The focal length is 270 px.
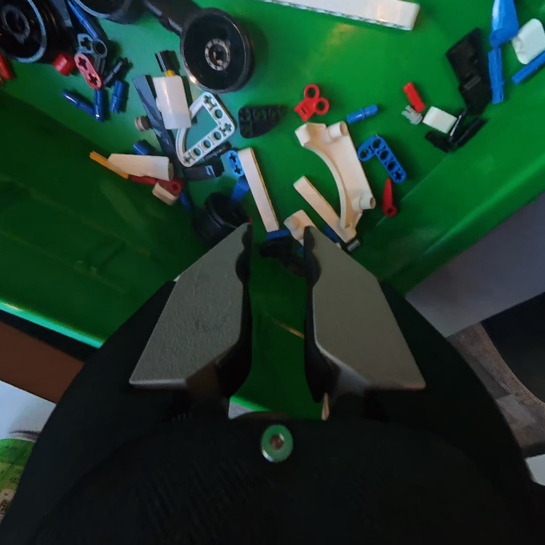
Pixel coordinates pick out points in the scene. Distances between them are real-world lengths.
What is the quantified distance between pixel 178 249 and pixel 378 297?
0.386 feet

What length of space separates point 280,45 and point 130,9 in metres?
0.067

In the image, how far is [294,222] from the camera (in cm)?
17.6

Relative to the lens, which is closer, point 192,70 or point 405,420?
point 405,420

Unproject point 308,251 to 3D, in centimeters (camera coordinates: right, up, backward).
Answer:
(1.7, 1.0, -12.2)

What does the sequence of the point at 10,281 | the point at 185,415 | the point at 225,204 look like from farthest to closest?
the point at 225,204, the point at 10,281, the point at 185,415

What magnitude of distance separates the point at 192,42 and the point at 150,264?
10.5 cm

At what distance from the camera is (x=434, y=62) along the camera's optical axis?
0.125 m

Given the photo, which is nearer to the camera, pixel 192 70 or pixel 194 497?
pixel 194 497

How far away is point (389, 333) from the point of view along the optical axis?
76mm

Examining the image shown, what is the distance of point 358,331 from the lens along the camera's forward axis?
77mm

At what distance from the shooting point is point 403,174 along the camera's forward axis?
0.150 meters

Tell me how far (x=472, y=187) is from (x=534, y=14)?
7.7 cm

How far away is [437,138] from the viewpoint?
14.1 cm

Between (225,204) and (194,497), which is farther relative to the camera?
(225,204)

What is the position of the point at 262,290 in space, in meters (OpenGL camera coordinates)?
(-0.006, -0.012, -0.179)

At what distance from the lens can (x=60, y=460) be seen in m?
0.055

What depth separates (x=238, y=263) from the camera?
10.3 cm

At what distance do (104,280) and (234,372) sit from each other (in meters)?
0.087

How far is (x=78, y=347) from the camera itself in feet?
0.767

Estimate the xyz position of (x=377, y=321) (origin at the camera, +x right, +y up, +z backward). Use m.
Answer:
(0.031, -0.014, -0.080)

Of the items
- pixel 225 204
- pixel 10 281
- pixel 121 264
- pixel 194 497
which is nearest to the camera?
pixel 194 497

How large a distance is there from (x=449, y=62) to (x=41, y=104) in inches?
8.51
